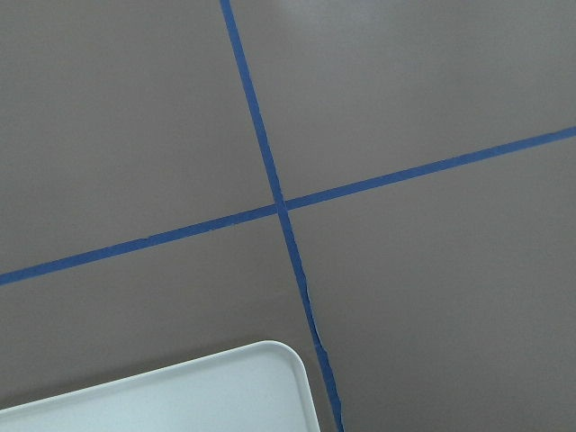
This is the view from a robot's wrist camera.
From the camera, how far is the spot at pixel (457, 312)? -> Roughly 410 mm from the viewpoint.
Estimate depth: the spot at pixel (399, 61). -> Depth: 447 mm.
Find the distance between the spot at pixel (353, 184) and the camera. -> Its depth is about 423 mm.
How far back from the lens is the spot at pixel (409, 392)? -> Roughly 396 mm.
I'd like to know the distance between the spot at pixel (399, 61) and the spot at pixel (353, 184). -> Close to 145 mm.
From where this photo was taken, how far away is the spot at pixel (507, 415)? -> Around 399 mm.
